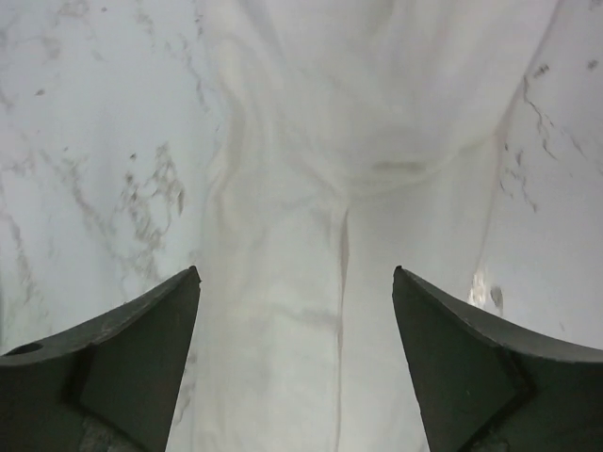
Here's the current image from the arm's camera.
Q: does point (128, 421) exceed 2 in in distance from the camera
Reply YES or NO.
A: YES
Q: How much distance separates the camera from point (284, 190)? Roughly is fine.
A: ~28 cm
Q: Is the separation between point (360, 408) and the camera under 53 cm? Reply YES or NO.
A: YES
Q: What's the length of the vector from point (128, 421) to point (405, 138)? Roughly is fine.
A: ~23 cm
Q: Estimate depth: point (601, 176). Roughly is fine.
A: ~22 cm
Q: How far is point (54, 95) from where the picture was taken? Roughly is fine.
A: ~35 cm
